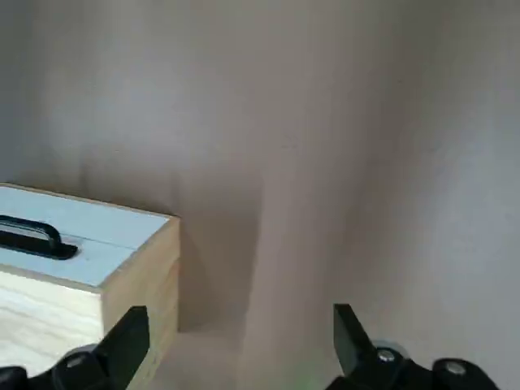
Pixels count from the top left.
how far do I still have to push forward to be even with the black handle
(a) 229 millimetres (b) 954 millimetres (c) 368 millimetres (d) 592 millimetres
a
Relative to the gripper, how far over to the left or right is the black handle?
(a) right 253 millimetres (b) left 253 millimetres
b
